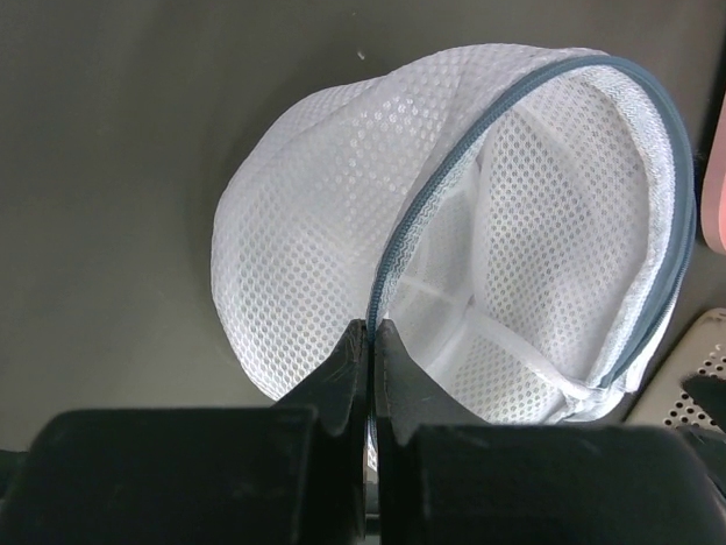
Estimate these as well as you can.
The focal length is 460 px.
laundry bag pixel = (317,225)
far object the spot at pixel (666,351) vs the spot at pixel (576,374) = the spot at pixel (666,351)
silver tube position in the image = not in the image
